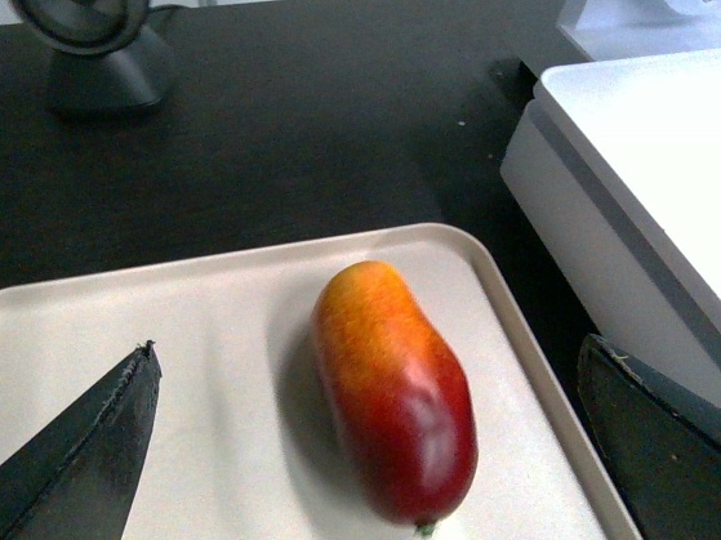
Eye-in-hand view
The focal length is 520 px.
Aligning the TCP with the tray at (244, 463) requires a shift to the left.
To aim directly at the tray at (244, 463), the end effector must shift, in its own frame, down.
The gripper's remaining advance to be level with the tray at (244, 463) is 8 cm.
